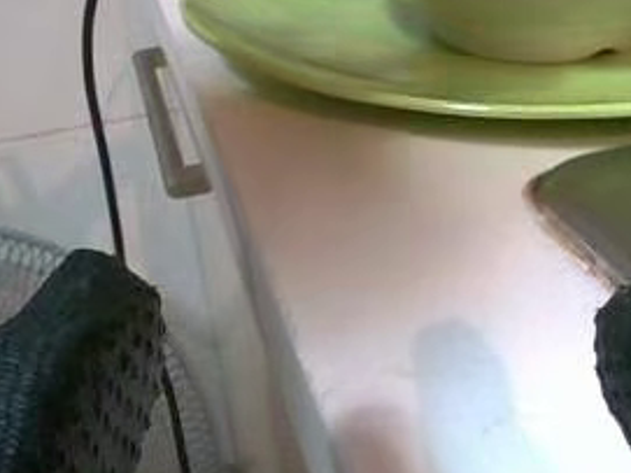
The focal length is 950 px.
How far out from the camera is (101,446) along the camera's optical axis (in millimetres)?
80

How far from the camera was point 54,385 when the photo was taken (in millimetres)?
73

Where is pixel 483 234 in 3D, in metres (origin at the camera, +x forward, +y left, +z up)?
(0.208, -0.038, 0.001)

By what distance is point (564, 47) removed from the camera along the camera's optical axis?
0.264 meters

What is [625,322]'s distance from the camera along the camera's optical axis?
9.4cm

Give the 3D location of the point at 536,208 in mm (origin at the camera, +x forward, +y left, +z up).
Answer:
(213, -51, 6)

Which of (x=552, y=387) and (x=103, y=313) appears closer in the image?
(x=103, y=313)

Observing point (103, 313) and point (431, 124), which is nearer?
point (103, 313)

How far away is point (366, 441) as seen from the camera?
15.8 cm

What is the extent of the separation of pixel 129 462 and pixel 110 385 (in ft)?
0.034

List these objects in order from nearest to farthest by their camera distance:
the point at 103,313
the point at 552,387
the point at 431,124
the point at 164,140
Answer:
the point at 103,313
the point at 552,387
the point at 431,124
the point at 164,140

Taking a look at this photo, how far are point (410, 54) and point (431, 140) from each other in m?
0.055

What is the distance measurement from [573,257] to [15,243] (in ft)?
2.574

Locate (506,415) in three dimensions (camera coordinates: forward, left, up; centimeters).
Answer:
(15.8, -3.3, -3.0)

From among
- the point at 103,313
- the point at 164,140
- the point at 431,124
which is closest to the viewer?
the point at 103,313

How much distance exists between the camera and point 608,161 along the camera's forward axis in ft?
0.730

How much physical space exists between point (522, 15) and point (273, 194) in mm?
84

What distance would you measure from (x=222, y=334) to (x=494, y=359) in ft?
2.445

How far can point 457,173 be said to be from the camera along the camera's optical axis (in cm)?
23.3

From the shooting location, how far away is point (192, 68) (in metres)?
0.316

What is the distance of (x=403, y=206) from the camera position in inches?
8.75

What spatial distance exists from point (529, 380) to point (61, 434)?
0.363 ft
